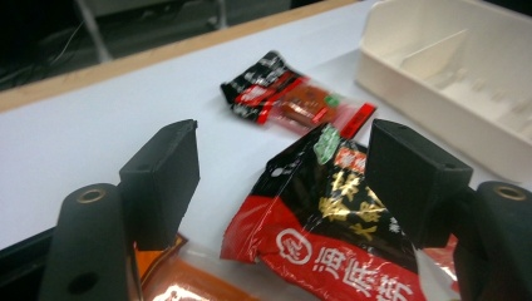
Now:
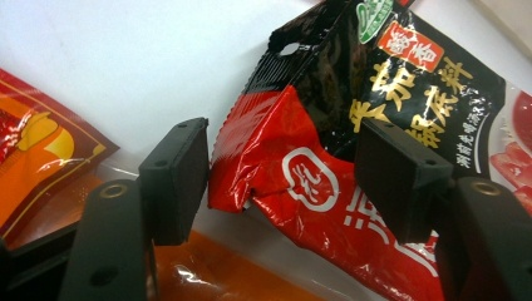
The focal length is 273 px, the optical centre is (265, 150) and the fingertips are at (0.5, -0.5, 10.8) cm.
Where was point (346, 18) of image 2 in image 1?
[309, 153]
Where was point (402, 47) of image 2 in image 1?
[349, 161]
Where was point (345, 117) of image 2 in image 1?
[315, 209]
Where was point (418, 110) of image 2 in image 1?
[363, 199]
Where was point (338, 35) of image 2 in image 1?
[304, 163]
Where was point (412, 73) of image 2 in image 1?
[357, 176]
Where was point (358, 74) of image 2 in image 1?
[321, 183]
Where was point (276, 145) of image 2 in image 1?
[272, 228]
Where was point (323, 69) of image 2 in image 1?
[297, 183]
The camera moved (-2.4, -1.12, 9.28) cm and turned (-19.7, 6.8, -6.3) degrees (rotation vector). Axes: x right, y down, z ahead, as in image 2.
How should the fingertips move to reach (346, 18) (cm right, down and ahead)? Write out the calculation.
Same point in image 1: (309, 153)
Lens distortion: small
Corrected for the turn = (309, 153) rotated by (19.7, -6.8, 6.3) degrees = (282, 60)
Parallax in x = 282 - 346 = -64 px
Pixels from centre = 282 - 265 = 17 px
Depth = (focal length * move right - pixels from centre * move ahead) / parallax = (273 * (-2.4) - 17 * 9.28) / (-64) = (-655.2 - 157.76) / (-64) = -812.96 / (-64) = 12.7 cm
Right of the camera = (x - centre x) * depth / focal length = (346 - 265) * 12.7 / 273 = 3.8 cm
Down from the camera = (y - centre y) * depth / focal length = (18 - 150) * 12.7 / 273 = -6.1 cm
From the fingertips = (right, down, depth) - fingertips = (3.8, -6.1, 12.7) - (0.5, -0.5, 10.8) = (3.3, -5.6, 1.9) cm
Between the fingers? no
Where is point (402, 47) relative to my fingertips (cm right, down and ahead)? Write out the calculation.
Same point in image 1: (349, 161)
Lens distortion: small
Corrected for the turn = (349, 161) rotated by (19.7, -6.8, 6.3) degrees = (321, 73)
Parallax in x = 321 - 402 = -81 px
Pixels from centre = 321 - 265 = 56 px
Depth = (focal length * move right - pixels from centre * move ahead) / parallax = (273 * (-2.4) - 56 * 9.28) / (-81) = (-655.2 - 519.68) / (-81) = -1174.88 / (-81) = 14.5 cm
Right of the camera = (x - centre x) * depth / focal length = (402 - 265) * 14.5 / 273 = 7.3 cm
Down from the camera = (y - centre y) * depth / focal length = (47 - 150) * 14.5 / 273 = -5.5 cm
From the fingertips = (right, down, depth) - fingertips = (7.3, -5.5, 14.5) - (0.5, -0.5, 10.8) = (6.8, -5.0, 3.7) cm
Between the fingers? no
